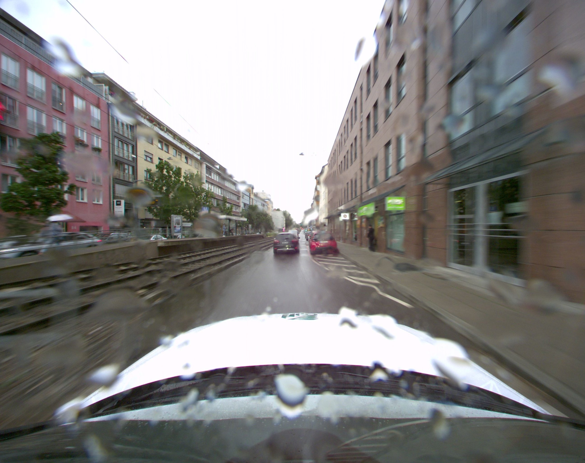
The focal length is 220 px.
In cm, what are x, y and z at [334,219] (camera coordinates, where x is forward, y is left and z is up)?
(3415, -591, 166)

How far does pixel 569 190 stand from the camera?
12.8ft

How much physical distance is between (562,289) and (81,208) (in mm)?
31981

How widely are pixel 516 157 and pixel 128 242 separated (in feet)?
62.4

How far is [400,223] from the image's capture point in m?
11.6

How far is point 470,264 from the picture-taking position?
6.34 meters

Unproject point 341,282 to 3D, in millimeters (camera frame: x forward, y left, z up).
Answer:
(6677, -1357, -1563)

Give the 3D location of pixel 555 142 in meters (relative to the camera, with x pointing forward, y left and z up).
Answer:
(3.46, -4.08, 1.36)

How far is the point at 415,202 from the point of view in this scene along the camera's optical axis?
9.00 meters

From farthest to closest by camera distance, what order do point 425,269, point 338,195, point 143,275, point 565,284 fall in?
point 338,195, point 143,275, point 425,269, point 565,284

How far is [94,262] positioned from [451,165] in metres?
15.6

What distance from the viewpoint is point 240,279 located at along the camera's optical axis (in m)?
7.24

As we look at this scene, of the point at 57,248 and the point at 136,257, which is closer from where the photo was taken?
the point at 57,248

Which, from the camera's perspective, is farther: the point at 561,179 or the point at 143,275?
the point at 143,275

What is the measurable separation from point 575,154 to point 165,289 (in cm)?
974

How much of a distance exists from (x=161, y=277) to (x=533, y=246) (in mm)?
10886

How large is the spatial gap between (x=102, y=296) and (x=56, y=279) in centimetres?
415

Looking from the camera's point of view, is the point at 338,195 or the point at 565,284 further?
the point at 338,195

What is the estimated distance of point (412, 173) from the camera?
9167mm

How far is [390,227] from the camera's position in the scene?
39.7 feet

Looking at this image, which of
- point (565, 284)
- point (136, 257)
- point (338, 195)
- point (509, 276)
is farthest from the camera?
point (338, 195)

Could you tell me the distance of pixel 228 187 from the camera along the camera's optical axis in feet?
210

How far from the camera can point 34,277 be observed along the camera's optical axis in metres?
8.26
